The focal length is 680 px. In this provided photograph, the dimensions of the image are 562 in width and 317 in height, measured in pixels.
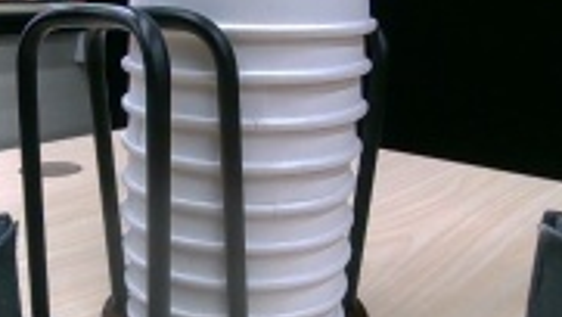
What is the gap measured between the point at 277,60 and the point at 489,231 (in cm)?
24.7

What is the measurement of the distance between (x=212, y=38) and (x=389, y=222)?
248 millimetres

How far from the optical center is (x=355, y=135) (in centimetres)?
23.7

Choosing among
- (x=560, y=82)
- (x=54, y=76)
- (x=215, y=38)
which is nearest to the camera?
(x=215, y=38)

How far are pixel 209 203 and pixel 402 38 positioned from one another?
2.074ft

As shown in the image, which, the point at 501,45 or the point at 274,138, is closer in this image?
the point at 274,138

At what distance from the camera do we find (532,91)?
2.393 ft

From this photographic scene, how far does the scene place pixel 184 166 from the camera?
21.5 centimetres

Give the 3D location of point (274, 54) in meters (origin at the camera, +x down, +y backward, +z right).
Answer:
(-0.031, -0.206, -0.002)

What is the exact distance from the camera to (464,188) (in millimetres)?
491

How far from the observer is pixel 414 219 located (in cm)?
42.4

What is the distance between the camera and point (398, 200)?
0.459 meters

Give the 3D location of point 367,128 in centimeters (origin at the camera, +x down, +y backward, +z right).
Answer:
(-1.1, -25.8, 3.2)

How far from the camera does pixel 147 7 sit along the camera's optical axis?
20.3cm

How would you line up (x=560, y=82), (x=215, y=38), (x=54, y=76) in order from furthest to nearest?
(x=54, y=76)
(x=560, y=82)
(x=215, y=38)

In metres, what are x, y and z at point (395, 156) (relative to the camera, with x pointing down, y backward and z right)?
(0.000, -0.577, 0.094)

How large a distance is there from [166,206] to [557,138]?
623 mm

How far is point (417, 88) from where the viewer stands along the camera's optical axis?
807 millimetres

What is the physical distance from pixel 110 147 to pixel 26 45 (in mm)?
51

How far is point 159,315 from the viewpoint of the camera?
18.8cm

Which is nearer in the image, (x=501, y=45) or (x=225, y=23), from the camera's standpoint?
(x=225, y=23)
